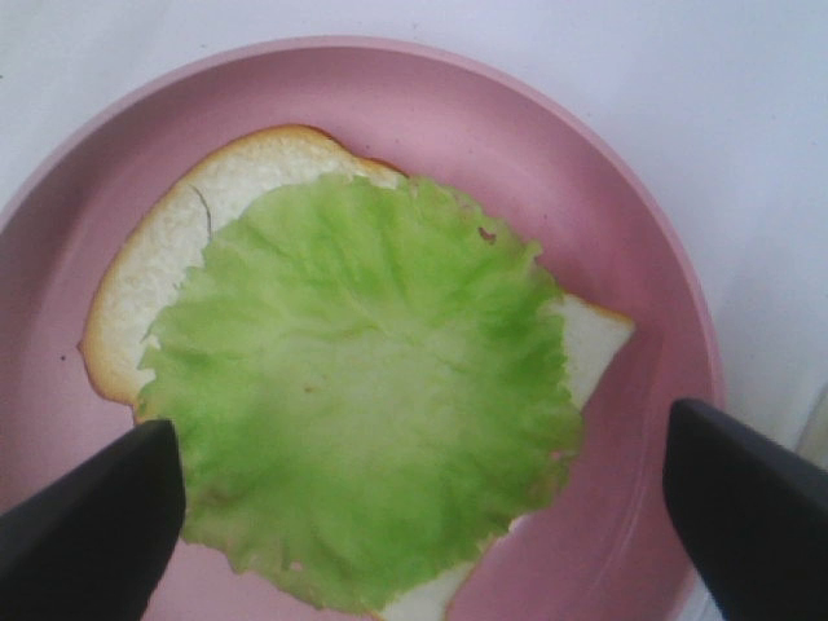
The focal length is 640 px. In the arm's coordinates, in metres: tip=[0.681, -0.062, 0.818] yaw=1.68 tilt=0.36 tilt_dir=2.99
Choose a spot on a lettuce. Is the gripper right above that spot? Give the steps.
Lettuce: at (357, 361)
Where the gripper would land: (389, 398)
Offset right in the picture ≈ -0.008 m
Offset up in the picture ≈ 0.010 m
Picture right, in the arm's axes = (cos(yaw), sin(yaw)) = (cos(1.68), sin(1.68)) = (-0.109, 0.994)
Picture up, in the arm's axes = (-sin(yaw), cos(yaw)) = (-0.994, -0.109)
Move = offset right × picture right + offset up × picture up = -0.008 × (-0.109, 0.994) + 0.010 × (-0.994, -0.109) = (-0.009, -0.009) m
Goal = tip + move = (0.681, -0.062) + (-0.009, -0.009) = (0.672, -0.071) m
Distance to move = √((-0.009)² + (-0.009)²) = 0.013 m
Lined up (within 0.02 m)? 0.013 < 0.02, so yes
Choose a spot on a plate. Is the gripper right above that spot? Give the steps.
Plate: at (597, 556)
Where the gripper would land: (389, 398)
Offset right in the picture ≈ 0.064 m
Offset up in the picture ≈ -0.049 m
Picture right, in the arm's axes = (cos(yaw), sin(yaw)) = (cos(1.68), sin(1.68)) = (-0.109, 0.994)
Picture up, in the arm's axes = (-sin(yaw), cos(yaw)) = (-0.994, -0.109)
Move = offset right × picture right + offset up × picture up = 0.064 × (-0.109, 0.994) + (-0.049) × (-0.994, -0.109) = (0.042, 0.069) m
Goal = tip + move = (0.681, -0.062) + (0.042, 0.069) = (0.723, 0.007) m
Distance to move = √(0.042² + 0.069²) = 0.081 m
Lined up (within 0.02 m)? 0.081 ≥ 0.02, so no
